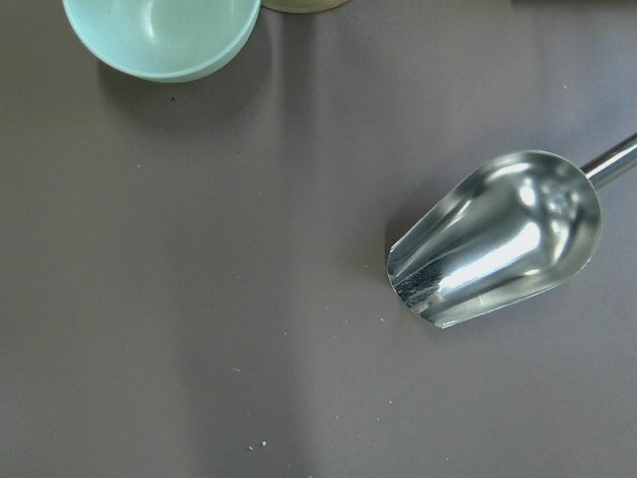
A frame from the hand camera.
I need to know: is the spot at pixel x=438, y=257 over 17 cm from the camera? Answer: Yep
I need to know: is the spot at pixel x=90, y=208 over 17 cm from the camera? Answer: Yep
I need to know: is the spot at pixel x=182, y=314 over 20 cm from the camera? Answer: Yep
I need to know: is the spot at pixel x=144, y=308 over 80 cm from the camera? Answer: Nope
